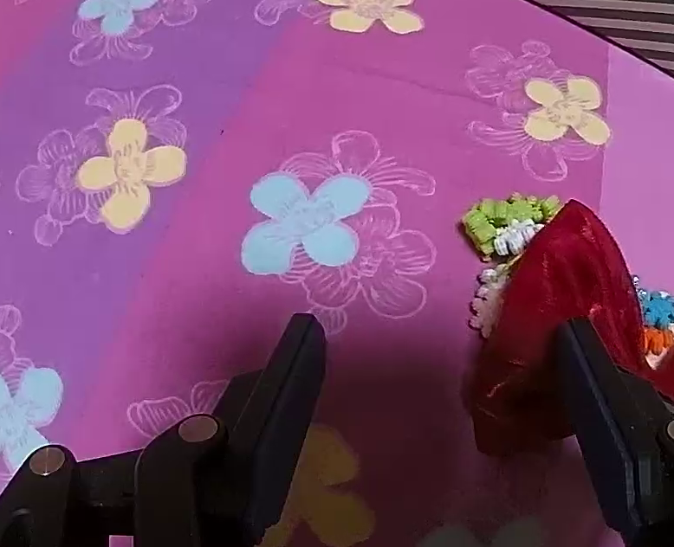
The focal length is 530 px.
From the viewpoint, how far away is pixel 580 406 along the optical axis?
9.5cm

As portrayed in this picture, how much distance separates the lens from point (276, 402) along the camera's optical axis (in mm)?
92

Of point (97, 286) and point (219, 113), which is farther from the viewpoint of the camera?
point (219, 113)

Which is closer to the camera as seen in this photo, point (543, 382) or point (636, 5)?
point (543, 382)

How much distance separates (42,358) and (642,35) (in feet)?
0.830

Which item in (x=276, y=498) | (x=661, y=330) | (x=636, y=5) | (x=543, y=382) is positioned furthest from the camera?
(x=636, y=5)

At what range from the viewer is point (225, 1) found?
0.197 metres

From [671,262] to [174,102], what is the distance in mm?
182

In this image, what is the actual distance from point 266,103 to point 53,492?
14.1 centimetres

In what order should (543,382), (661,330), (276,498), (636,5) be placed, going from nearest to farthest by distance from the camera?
1. (276,498)
2. (543,382)
3. (661,330)
4. (636,5)

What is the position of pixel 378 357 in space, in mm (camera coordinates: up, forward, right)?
(-23, 144, 11)

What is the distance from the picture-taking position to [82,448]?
131 mm

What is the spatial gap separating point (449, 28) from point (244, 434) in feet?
0.576

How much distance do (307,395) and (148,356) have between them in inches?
2.38

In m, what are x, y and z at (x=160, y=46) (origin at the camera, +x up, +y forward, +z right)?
(0.084, 0.186, -0.072)

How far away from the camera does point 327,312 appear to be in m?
0.149

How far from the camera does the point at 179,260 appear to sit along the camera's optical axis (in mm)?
154

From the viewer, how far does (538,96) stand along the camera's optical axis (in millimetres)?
181

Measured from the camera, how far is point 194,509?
6.9cm

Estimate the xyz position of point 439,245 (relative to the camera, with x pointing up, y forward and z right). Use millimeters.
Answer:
(8, 157, 31)

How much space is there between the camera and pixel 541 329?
0.121 m

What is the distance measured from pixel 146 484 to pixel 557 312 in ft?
0.322

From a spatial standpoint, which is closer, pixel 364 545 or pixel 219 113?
pixel 364 545
